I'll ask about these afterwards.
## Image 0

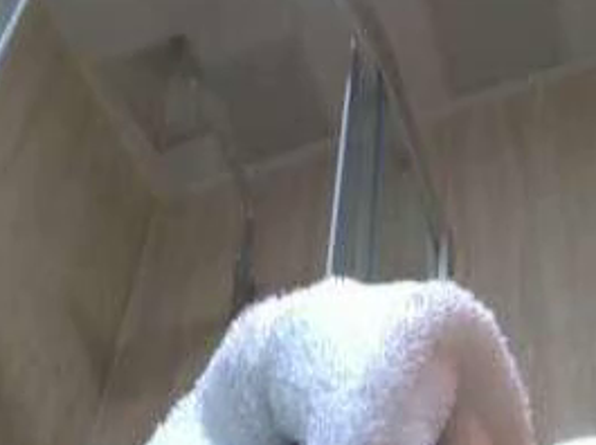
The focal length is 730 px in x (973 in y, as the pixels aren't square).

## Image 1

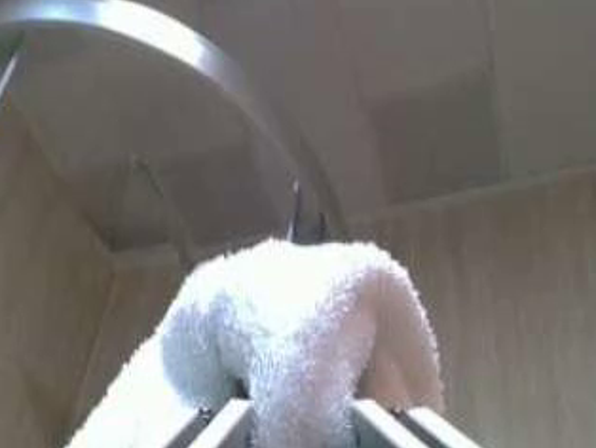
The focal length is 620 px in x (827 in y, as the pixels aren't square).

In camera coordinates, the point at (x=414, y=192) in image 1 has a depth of 1.68 m.
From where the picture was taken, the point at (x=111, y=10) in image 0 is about 1.87 m away.
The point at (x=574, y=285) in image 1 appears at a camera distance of 1.45 m.
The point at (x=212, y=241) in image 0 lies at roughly 2.02 m from the camera.
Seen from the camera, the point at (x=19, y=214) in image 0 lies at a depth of 1.72 m.
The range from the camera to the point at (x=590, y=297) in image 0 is 1.46 m.
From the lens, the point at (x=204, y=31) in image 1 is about 1.44 m away.
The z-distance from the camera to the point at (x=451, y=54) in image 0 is 1.83 m.
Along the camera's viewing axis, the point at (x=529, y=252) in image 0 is 1.58 m out.
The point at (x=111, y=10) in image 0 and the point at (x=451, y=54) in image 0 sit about 0.86 m from each other.
